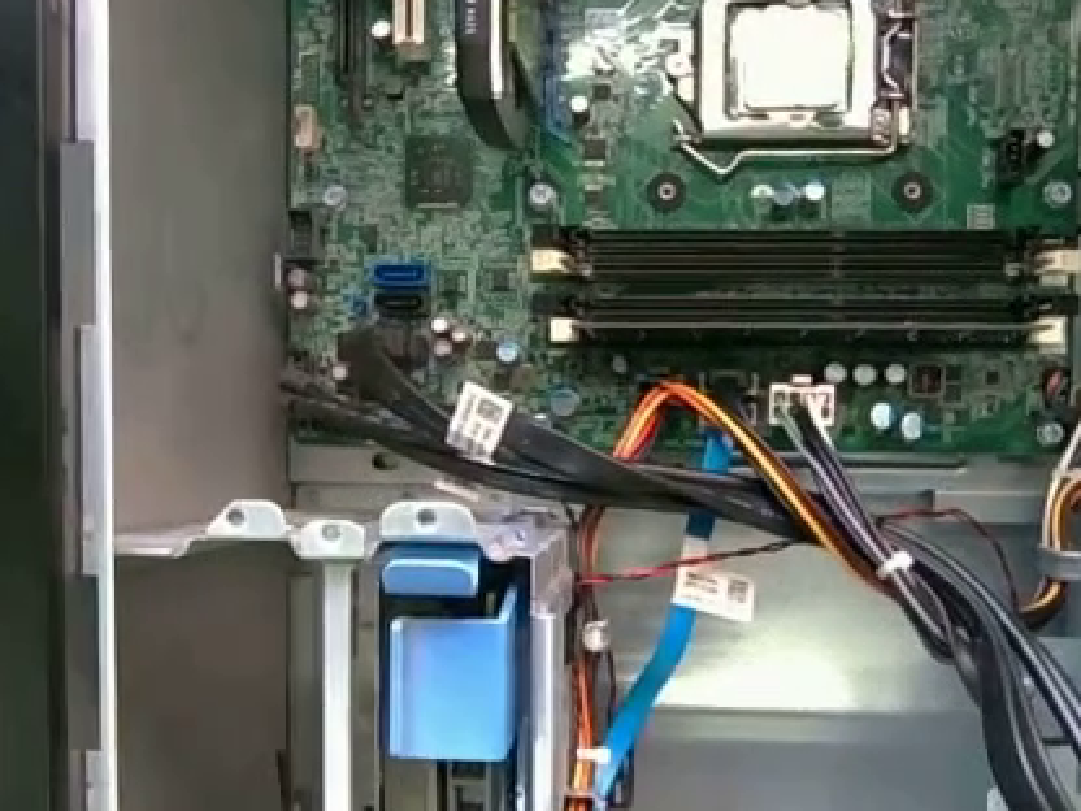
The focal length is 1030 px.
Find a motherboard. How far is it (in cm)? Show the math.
Location: (723, 133)
Edge pixels: (291, 152), (1078, 167)
Apparent span = sqrt((1078 - 291)**2 + (167 - 152)**2) = 787 px
True span ~ 24.2 cm
Depth = focal length * true span / apparent span = 1030 * 24.2 / 787 = 31.7 cm
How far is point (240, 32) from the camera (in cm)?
29.6
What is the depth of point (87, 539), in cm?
18.2
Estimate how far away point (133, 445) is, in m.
0.24
